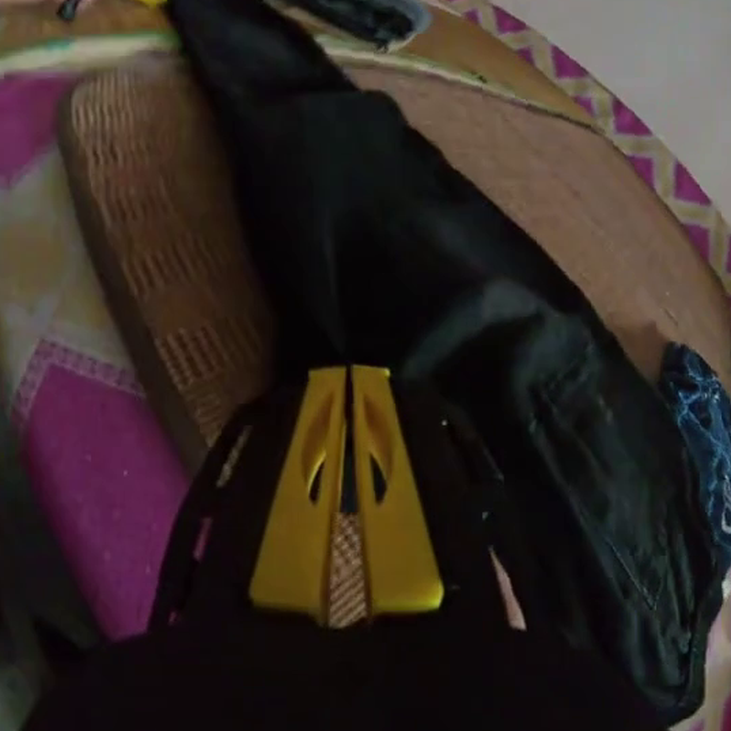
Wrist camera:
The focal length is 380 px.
pixel (264, 275) range from camera - 28.3 centimetres.
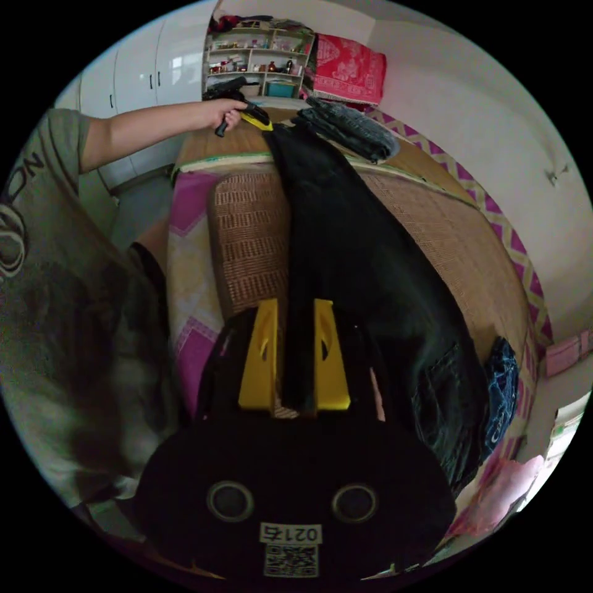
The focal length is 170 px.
pixel (191, 198) range from camera - 32.2 centimetres.
